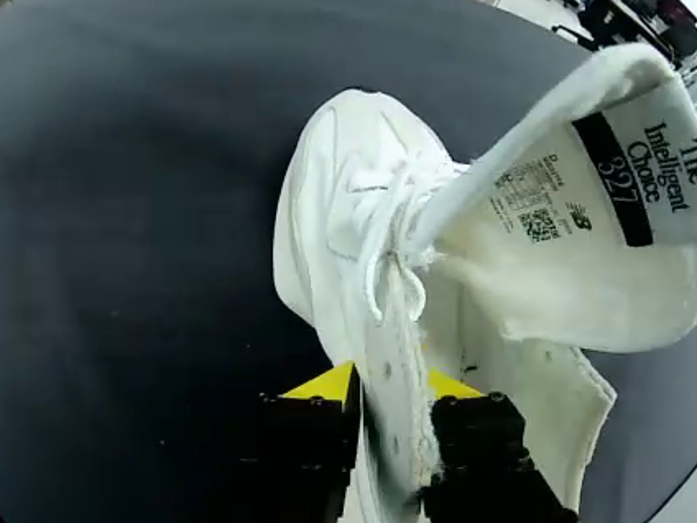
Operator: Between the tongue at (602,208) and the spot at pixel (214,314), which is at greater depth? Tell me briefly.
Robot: Looks like the spot at pixel (214,314).
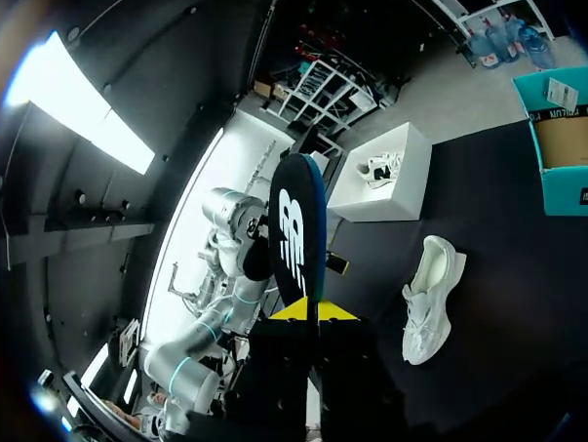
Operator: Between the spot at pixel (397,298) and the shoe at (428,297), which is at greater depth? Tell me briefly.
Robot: Looks like the spot at pixel (397,298).
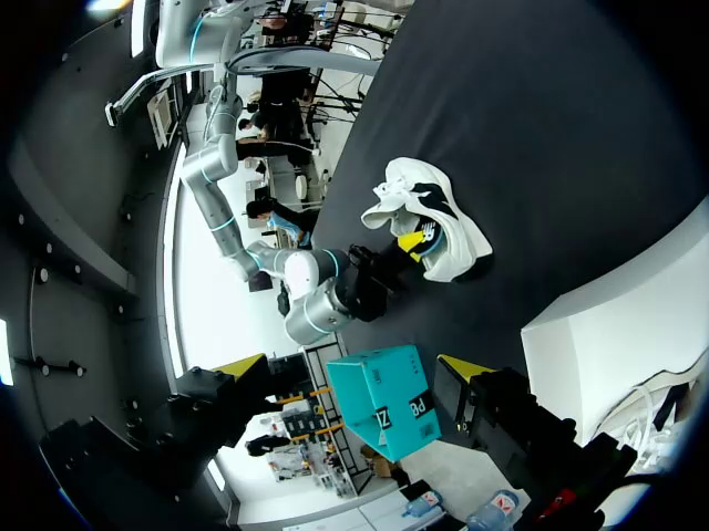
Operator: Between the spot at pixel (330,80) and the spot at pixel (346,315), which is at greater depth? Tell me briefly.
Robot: Looks like the spot at pixel (330,80).
